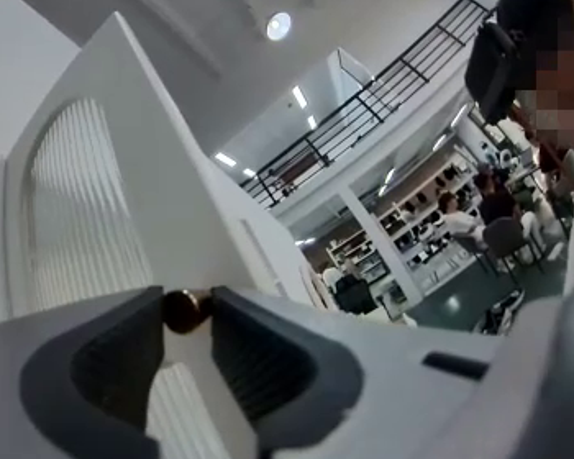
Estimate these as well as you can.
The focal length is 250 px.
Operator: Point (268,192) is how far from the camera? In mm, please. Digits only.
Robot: 5331
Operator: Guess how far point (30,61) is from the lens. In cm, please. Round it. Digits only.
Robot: 52
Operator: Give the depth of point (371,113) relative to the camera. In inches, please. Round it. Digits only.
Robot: 193
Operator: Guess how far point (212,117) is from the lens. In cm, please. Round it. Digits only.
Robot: 567
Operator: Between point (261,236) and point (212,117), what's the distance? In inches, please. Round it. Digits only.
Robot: 192
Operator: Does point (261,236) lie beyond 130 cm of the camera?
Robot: yes
